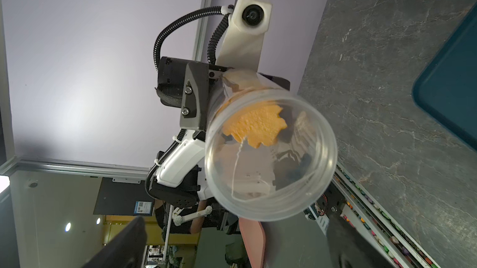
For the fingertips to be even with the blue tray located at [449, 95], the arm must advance 9.6 in.
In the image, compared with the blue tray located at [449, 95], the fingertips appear lower.
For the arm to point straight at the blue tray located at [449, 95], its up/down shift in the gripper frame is 1.6 in down.
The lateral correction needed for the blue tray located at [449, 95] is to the right.
